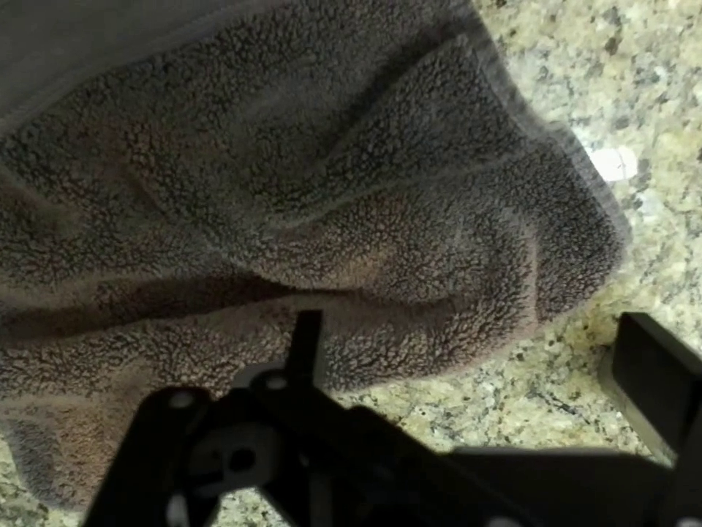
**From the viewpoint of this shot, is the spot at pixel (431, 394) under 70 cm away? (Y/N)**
Y

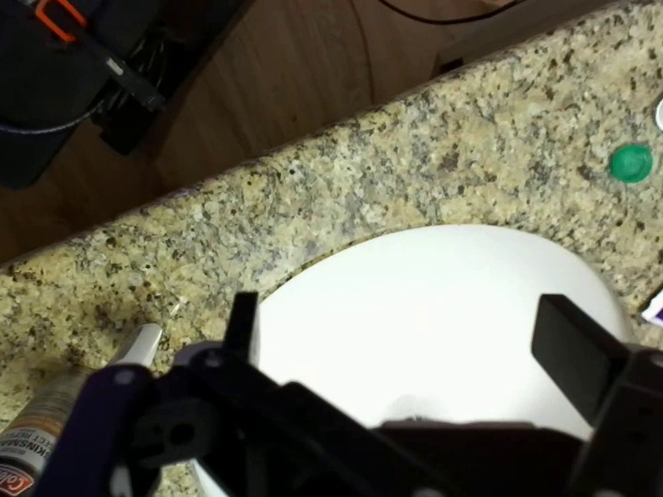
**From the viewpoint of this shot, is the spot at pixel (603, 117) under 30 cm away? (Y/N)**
N

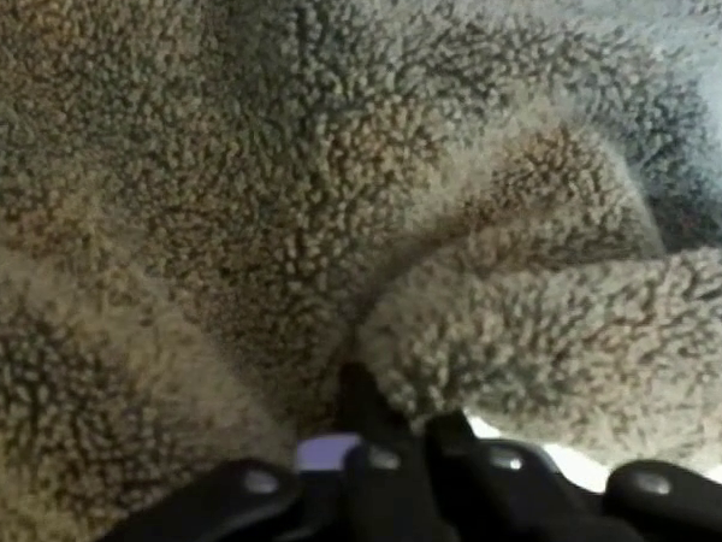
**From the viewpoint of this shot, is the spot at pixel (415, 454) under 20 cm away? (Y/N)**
Y

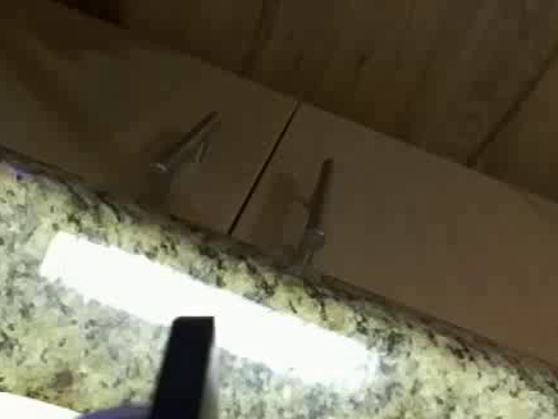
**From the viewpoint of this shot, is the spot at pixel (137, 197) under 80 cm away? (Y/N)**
Y

